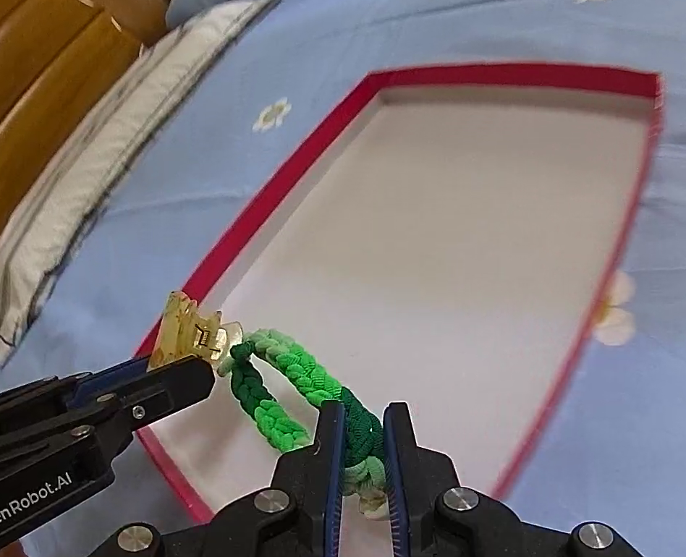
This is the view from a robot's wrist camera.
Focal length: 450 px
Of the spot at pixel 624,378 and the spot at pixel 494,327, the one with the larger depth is the spot at pixel 494,327.
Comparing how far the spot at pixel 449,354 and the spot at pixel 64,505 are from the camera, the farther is the spot at pixel 449,354.
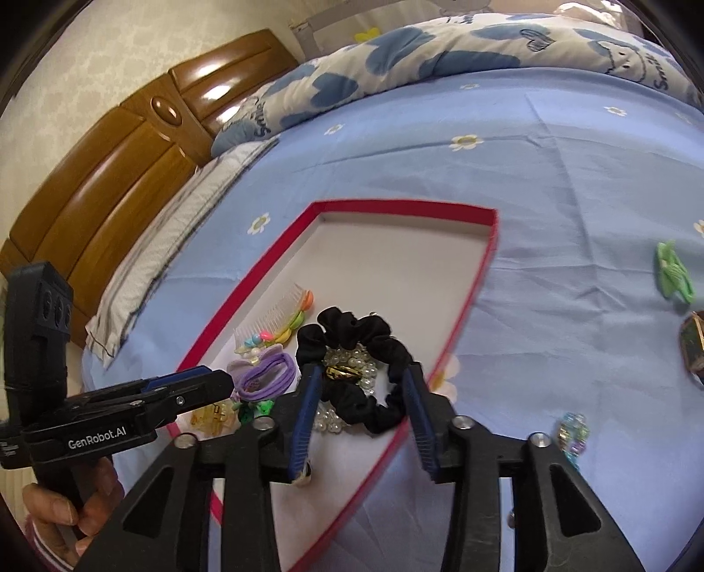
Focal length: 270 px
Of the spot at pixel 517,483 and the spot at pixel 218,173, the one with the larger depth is the spot at pixel 218,173.
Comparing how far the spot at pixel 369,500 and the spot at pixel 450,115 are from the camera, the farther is the spot at pixel 450,115.
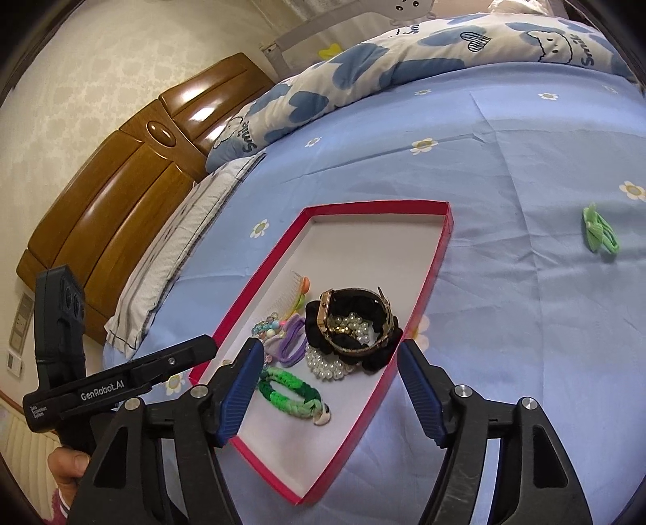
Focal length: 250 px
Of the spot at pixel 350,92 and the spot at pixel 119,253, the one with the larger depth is the spot at pixel 119,253.
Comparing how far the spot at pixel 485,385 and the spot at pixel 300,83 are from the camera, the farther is the spot at pixel 300,83.
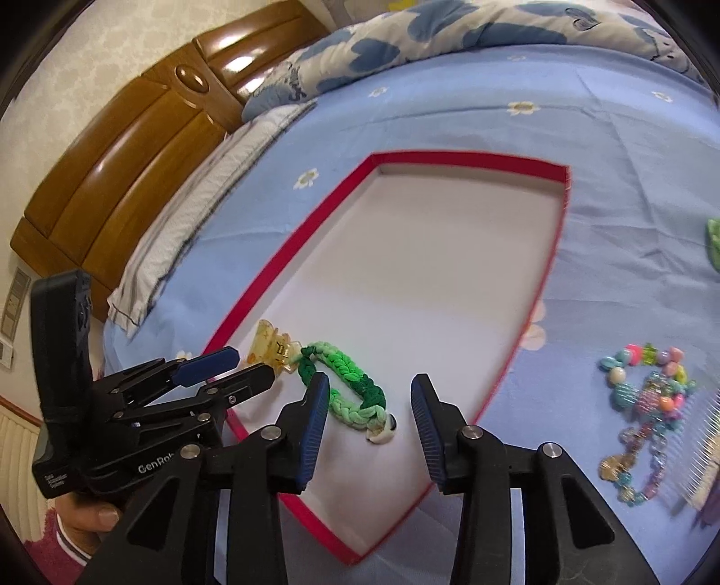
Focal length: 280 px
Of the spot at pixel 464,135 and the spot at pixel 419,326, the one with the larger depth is the spot at pixel 464,135.
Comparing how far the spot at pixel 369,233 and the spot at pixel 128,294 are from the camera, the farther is the spot at pixel 128,294.
